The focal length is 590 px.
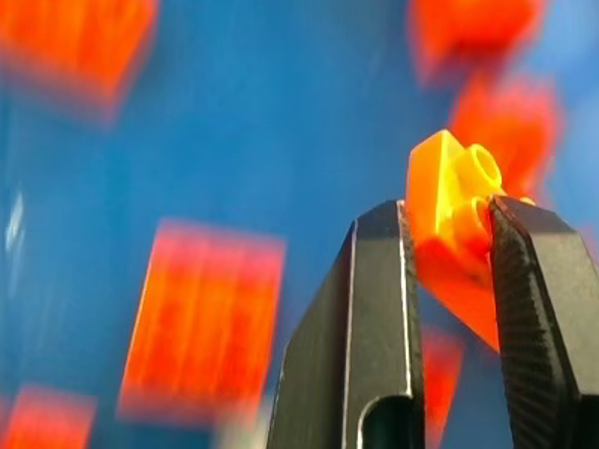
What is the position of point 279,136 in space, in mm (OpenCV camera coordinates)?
(-6, -25, 170)

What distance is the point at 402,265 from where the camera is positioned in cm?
7.5

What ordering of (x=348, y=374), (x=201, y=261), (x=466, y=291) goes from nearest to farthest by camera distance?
(x=348, y=374), (x=466, y=291), (x=201, y=261)

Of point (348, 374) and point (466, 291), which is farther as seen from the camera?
point (466, 291)

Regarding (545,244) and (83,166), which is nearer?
(545,244)

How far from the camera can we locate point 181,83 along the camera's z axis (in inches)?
6.57

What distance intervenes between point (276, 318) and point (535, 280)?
0.279 ft

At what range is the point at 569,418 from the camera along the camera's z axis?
0.196 feet

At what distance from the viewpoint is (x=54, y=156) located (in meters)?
0.152

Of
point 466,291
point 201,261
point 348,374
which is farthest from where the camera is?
point 201,261

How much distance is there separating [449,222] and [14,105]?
0.116 metres

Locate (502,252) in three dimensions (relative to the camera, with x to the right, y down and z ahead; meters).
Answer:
(0.030, 0.004, 0.084)

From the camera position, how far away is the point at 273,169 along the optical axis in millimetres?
166

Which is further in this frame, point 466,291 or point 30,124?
point 30,124

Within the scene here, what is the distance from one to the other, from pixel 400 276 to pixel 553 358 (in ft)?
0.066

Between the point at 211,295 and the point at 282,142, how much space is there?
0.050 metres

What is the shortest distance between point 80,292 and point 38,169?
3.3cm

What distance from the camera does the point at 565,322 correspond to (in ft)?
0.209

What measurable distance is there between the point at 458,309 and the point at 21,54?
0.412 feet

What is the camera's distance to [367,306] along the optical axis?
0.229 feet

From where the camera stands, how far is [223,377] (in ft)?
0.459

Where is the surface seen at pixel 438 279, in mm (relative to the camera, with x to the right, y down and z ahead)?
(24, 9, 101)

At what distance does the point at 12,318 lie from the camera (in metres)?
0.138
